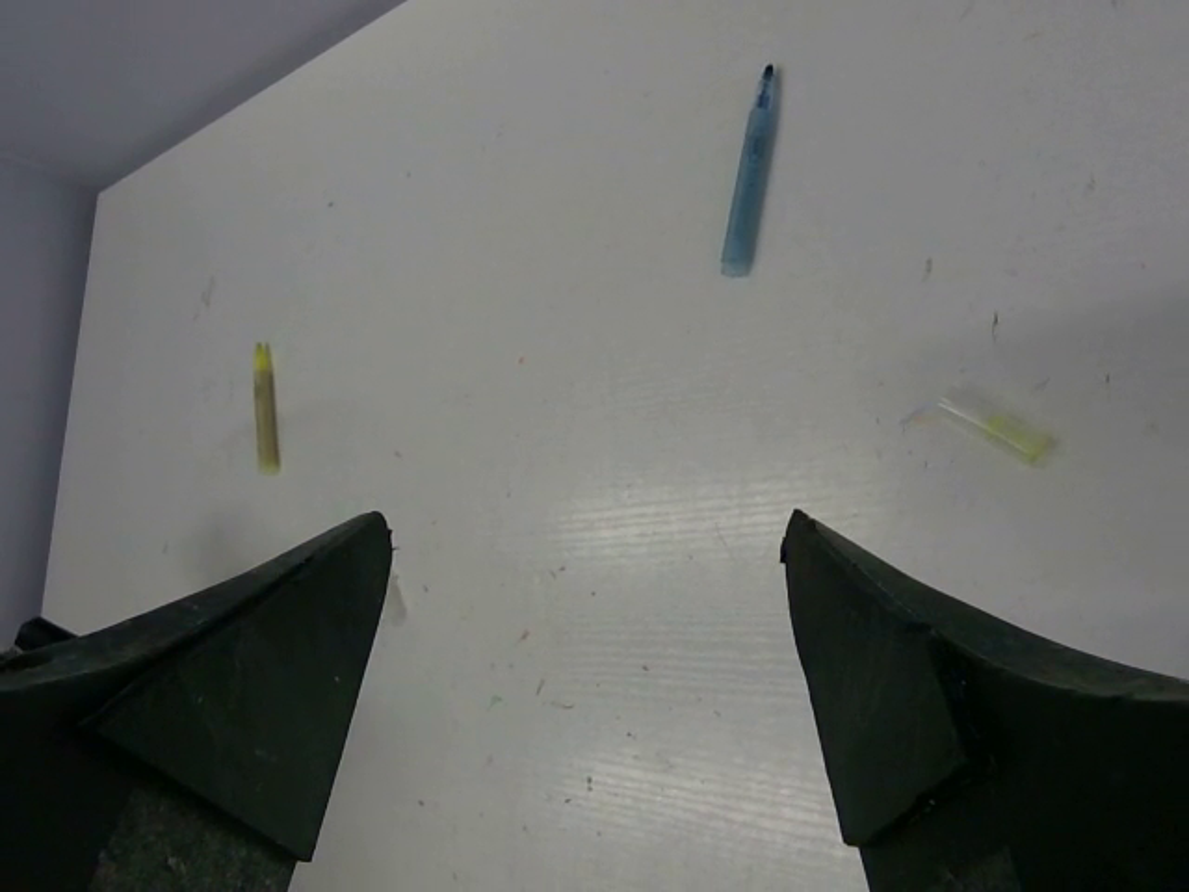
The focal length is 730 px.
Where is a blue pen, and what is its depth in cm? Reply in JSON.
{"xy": [762, 121], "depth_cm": 34.9}
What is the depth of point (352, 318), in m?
0.504
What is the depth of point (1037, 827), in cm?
6.3
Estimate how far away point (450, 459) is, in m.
0.431
